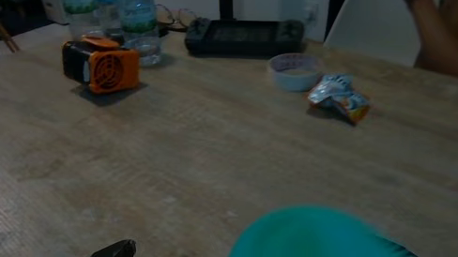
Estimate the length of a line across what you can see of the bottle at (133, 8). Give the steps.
Actual span ≈ 4.9 cm
Edges: (119, 10), (155, 5)
Span in pixels = √((155 - 119)² + (10 - 5)²) = 36 px
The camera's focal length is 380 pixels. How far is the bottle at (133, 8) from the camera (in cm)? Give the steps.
Distance from the camera = focal length × actual span / span in pixels = 380 × 4.9 / 36 = 51.7 cm
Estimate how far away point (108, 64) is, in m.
0.466
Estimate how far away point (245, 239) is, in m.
0.083
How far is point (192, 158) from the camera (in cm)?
37.7
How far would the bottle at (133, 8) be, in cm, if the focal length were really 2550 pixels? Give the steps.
Distance from the camera = focal length × actual span / span in pixels = 2550 × 4.9 / 36 = 347.1 cm
